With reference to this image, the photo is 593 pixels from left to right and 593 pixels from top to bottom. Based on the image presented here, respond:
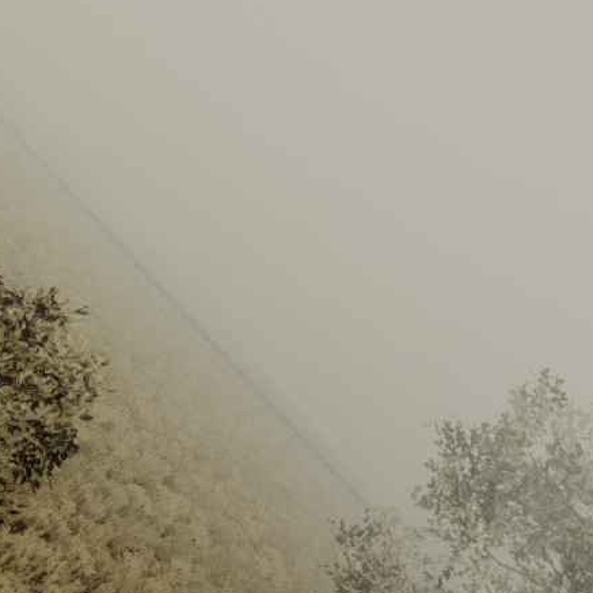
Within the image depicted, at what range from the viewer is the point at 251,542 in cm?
1334

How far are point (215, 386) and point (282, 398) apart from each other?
79.3 ft

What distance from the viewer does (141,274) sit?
29.3 metres

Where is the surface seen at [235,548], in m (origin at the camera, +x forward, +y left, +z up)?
(10.91, 1.51, -6.38)

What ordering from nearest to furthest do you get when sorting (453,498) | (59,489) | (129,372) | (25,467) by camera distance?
(25,467), (59,489), (453,498), (129,372)

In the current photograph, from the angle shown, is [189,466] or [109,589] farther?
[189,466]

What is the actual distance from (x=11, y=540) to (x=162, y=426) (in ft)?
24.9

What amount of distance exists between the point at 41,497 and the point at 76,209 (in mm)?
23854

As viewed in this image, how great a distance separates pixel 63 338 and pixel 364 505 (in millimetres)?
32835

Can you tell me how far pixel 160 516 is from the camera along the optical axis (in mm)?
9926

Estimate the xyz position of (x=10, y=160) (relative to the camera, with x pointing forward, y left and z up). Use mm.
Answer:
(23930, 14715, 6949)

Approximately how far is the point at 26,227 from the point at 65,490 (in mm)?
12736

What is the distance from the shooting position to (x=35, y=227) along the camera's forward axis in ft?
58.1

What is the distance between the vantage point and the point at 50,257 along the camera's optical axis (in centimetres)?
1697

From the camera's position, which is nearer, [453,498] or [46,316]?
[46,316]

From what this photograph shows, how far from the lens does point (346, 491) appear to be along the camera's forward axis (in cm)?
3222

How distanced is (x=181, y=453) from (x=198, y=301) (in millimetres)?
33974

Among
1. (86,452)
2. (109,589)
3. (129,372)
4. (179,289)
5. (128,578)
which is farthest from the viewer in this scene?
(179,289)

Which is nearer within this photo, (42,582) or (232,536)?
(42,582)

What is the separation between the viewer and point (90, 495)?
852 cm

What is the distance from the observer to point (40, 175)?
26.3 m
